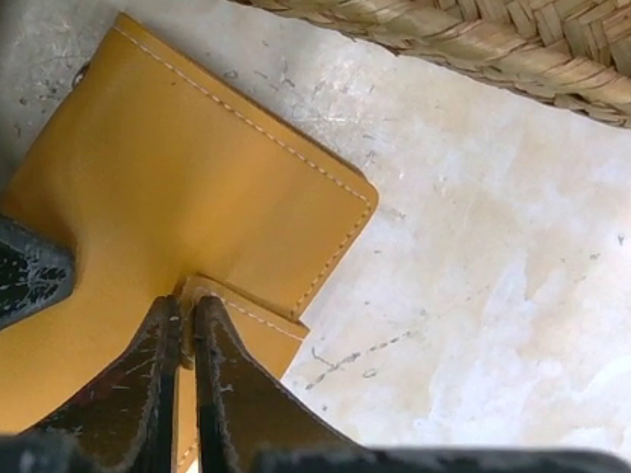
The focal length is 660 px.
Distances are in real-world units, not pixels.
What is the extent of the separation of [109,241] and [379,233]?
0.232 ft

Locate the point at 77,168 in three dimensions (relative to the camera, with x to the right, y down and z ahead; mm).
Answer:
(-52, -15, 137)

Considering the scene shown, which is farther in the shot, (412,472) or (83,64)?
(83,64)

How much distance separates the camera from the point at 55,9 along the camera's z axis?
137mm

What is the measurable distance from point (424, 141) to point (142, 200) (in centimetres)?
7.3

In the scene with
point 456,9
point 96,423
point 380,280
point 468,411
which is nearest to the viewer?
point 96,423

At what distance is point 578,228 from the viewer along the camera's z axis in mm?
192

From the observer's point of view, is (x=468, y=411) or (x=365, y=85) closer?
(x=365, y=85)

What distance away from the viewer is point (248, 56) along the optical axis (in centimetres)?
15.2

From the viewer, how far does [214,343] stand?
0.11m

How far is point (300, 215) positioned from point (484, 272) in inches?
2.39

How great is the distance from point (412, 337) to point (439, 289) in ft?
0.05

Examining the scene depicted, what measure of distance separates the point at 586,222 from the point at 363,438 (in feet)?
0.28

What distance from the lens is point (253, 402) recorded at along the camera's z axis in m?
0.09

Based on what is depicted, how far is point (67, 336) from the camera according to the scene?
14.5cm

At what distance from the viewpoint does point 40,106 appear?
5.63 inches

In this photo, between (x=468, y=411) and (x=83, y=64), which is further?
(x=468, y=411)

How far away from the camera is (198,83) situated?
0.14 meters

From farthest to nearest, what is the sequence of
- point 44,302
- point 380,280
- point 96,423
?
point 380,280 → point 44,302 → point 96,423

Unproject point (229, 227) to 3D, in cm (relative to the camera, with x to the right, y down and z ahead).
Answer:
(-2.0, -0.2, 15.1)

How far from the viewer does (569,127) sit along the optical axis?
181mm

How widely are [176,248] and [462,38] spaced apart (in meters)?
0.08

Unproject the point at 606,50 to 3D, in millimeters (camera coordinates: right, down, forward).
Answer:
(69, -45, 171)
